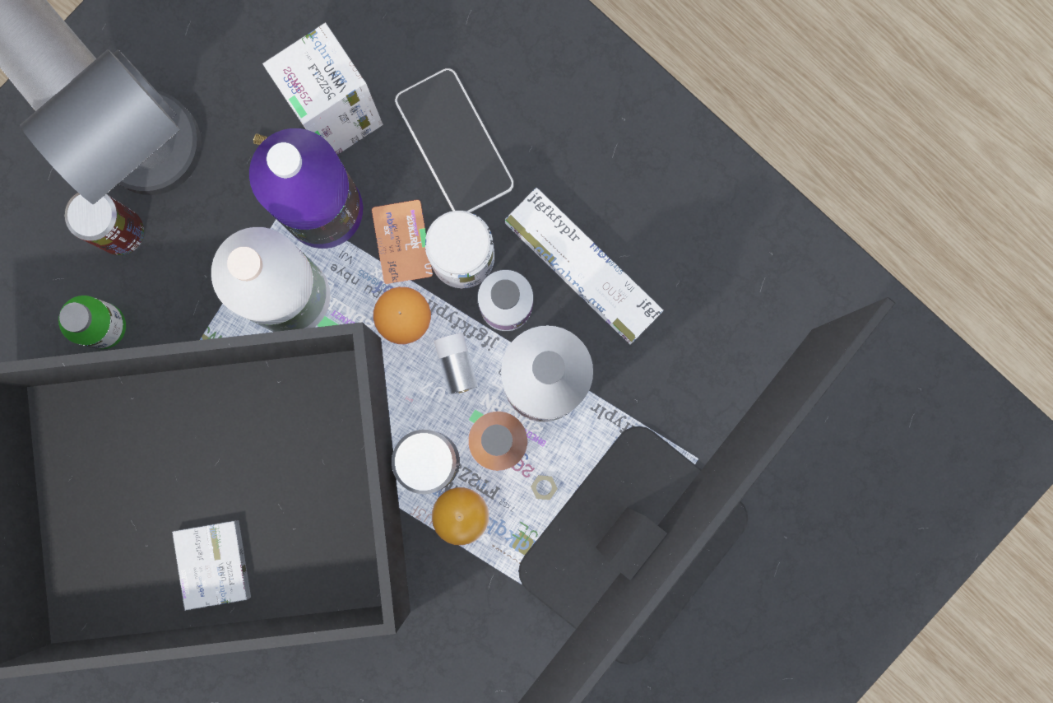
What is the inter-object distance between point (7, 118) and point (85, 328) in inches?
11.43

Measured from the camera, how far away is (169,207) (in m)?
1.84

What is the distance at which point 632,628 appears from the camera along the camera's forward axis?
1.33 metres

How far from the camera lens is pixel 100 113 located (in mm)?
1302

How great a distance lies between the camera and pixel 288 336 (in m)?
1.61

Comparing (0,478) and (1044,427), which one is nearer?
(0,478)

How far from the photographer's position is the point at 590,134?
1845 millimetres

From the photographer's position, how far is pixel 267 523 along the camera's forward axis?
1812 millimetres

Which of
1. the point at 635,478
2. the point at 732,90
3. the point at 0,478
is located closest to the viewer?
the point at 0,478

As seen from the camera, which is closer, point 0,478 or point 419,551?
point 0,478

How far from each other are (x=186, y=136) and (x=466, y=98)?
0.31 metres

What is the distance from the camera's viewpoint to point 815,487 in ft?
5.98

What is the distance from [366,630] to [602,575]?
31.8 centimetres

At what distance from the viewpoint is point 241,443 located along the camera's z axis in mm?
1817

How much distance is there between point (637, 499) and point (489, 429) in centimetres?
28.0

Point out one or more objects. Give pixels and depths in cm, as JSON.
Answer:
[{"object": "box", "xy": [325, 89], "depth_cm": 163.6}, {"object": "can", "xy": [104, 224], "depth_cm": 170.2}]

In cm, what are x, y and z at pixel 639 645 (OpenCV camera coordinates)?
(12.2, 31.7, 179.9)

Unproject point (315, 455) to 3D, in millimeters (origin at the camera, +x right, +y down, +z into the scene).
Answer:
(-230, 113, 1817)
